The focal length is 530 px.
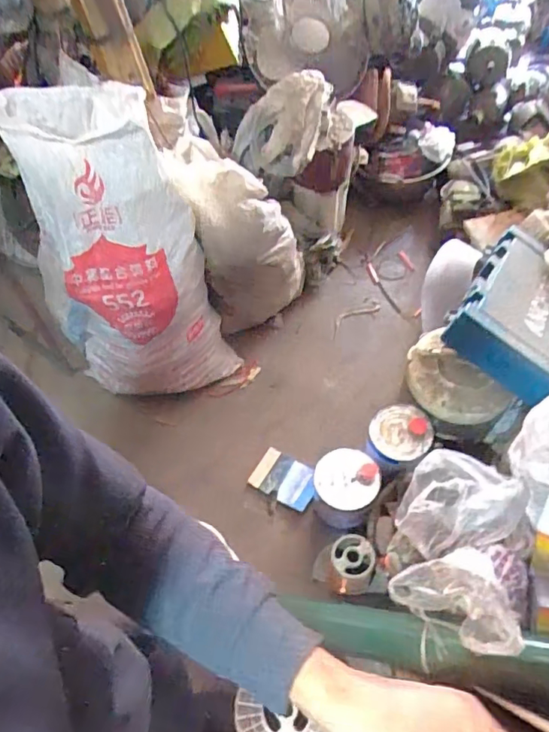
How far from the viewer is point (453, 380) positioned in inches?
57.38

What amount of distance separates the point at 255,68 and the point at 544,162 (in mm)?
1194

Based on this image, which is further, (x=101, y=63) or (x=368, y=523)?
(x=101, y=63)

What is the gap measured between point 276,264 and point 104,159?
68.2cm

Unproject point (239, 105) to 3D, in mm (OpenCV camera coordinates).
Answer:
(-145, -1078, 2233)

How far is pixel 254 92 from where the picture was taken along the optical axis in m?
2.169

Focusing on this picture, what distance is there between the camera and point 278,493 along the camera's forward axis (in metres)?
1.583

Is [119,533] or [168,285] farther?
[168,285]

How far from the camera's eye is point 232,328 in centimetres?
186.9

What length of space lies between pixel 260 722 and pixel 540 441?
2.601ft

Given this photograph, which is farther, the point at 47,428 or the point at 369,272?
the point at 369,272

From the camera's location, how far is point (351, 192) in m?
2.193

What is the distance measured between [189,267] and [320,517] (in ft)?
2.722

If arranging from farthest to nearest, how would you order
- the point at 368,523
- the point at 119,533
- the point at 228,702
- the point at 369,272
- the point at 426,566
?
the point at 369,272 → the point at 368,523 → the point at 228,702 → the point at 426,566 → the point at 119,533

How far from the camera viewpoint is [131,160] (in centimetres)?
123.3

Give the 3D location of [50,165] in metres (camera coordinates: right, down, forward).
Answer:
(-0.530, -0.473, 1.272)

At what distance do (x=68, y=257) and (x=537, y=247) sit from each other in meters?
1.335

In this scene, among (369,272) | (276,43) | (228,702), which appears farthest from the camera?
(276,43)

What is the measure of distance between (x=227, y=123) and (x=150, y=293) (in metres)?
1.219

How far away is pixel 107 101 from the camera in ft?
4.591

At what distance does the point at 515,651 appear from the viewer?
0.876 metres

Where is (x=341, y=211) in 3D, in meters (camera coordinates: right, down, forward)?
(0.249, -0.573, 1.986)

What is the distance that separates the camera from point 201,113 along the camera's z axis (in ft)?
6.768
